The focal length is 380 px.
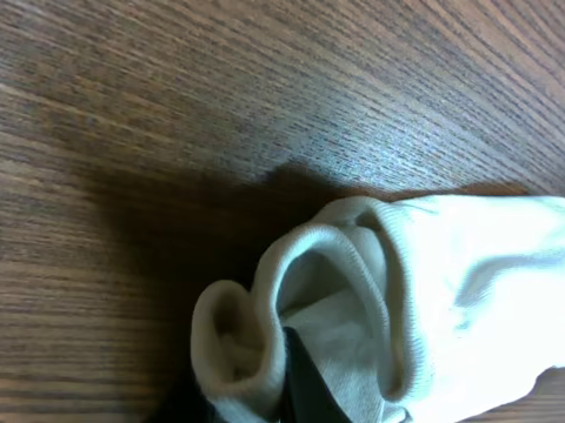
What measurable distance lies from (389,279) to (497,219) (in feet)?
0.212

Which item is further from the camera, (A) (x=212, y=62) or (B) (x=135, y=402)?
(B) (x=135, y=402)

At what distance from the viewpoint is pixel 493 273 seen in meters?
0.140

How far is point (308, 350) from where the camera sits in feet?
0.346

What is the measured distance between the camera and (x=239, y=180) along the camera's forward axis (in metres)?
0.095

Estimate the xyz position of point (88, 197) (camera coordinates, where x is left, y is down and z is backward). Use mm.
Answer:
(42, -3, -79)

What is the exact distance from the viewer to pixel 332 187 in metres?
0.110

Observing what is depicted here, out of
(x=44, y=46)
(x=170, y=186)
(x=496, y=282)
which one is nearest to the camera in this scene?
(x=44, y=46)

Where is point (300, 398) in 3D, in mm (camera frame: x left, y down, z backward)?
(-3, 30, -61)

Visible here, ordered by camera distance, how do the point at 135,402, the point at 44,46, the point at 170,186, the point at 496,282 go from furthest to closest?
1. the point at 496,282
2. the point at 135,402
3. the point at 170,186
4. the point at 44,46

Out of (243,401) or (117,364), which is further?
(117,364)

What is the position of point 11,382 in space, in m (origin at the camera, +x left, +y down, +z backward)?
(0.066, 0.042, -0.087)

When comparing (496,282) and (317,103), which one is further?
(496,282)

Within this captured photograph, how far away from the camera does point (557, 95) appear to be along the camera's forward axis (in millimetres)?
142

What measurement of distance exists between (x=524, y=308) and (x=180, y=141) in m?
0.146

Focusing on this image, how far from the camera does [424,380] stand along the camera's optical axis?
0.096 m

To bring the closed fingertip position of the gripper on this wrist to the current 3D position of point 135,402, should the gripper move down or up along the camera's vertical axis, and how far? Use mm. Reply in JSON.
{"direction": "down", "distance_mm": 22}

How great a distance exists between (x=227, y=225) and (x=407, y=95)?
62 millimetres

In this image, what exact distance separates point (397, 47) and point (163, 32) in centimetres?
6.0

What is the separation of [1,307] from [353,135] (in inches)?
3.76

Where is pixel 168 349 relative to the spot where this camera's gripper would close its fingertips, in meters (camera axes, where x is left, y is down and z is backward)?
(0.023, 0.005, -0.011)

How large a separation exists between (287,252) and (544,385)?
0.809ft

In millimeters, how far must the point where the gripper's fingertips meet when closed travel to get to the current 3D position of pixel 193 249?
28

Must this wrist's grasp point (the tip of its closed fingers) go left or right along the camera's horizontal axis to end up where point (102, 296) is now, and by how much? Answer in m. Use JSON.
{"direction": "left", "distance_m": 0.035}

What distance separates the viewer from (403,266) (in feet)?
0.329

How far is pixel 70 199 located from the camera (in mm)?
77

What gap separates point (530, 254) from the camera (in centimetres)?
15.2
